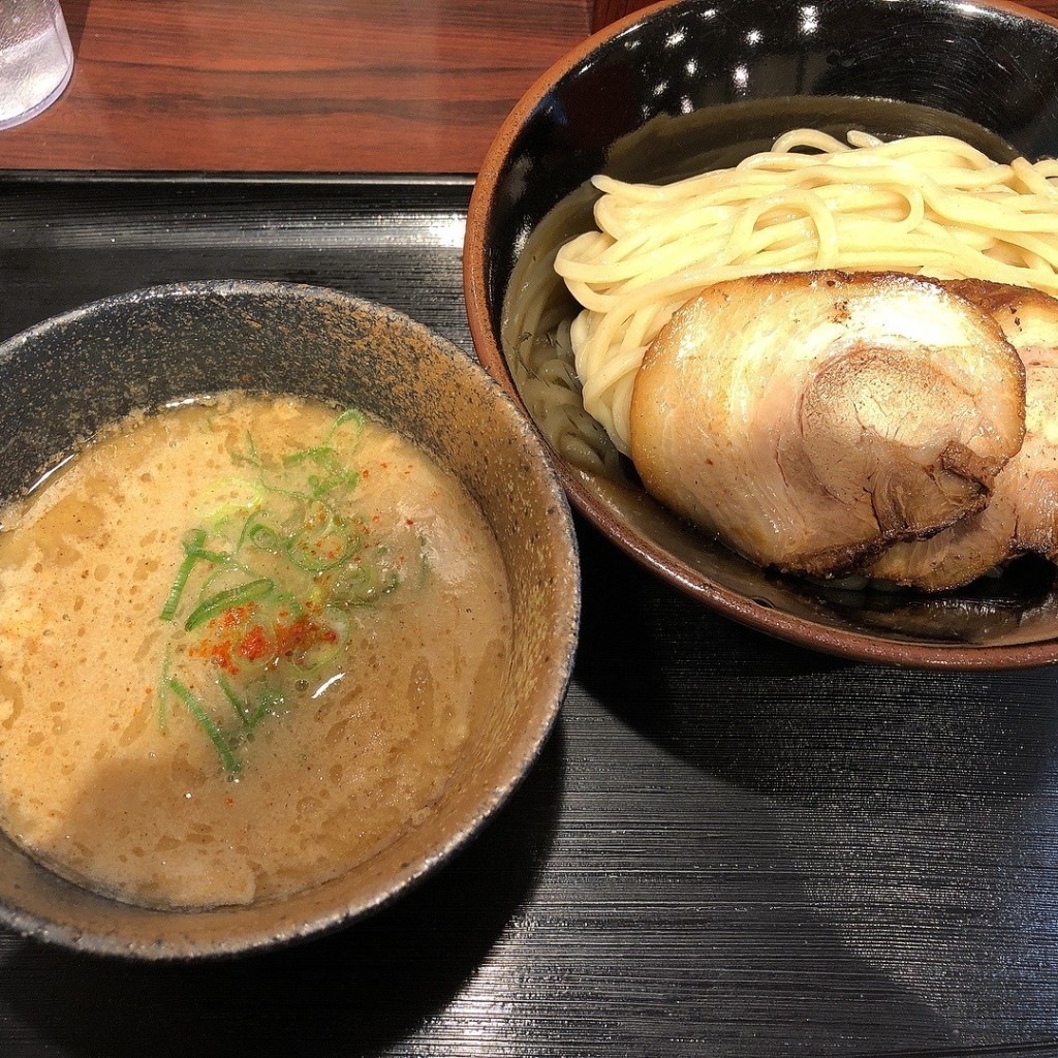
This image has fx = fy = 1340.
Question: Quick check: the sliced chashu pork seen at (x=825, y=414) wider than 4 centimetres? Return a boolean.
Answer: True

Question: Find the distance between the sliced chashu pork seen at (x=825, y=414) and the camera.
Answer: 30.4 centimetres or so.

